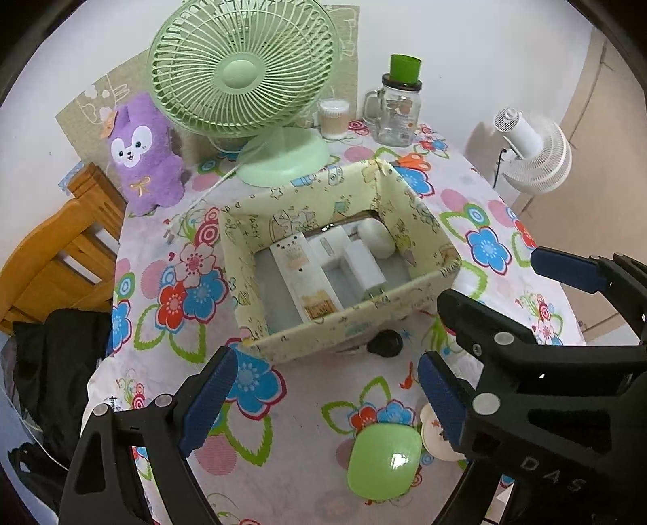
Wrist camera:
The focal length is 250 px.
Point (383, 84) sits 13 in from the camera.
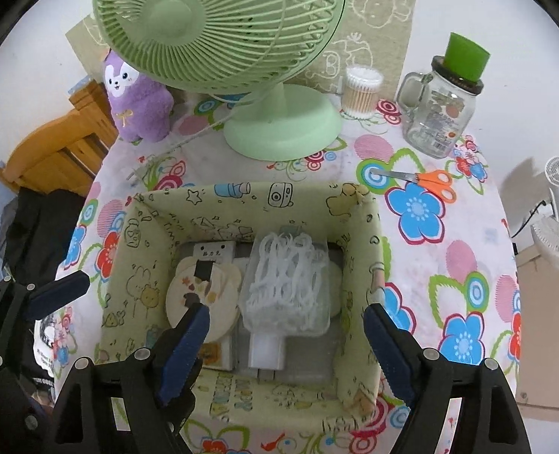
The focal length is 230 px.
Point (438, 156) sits 11 in from the camera.
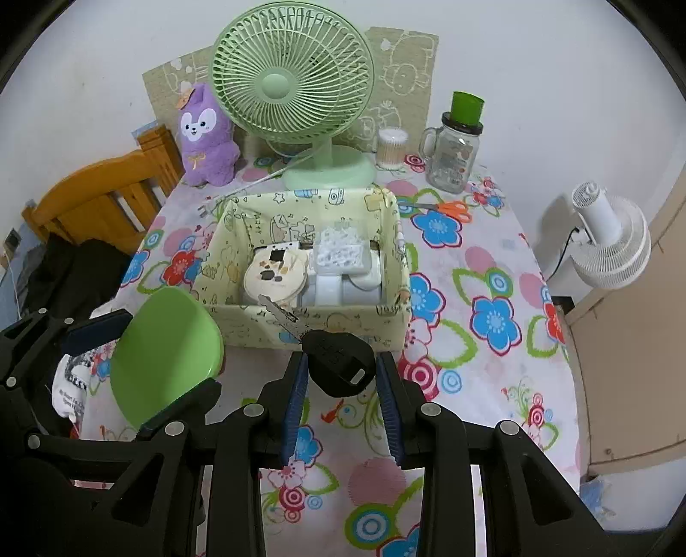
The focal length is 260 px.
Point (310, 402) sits 10 in from the camera.
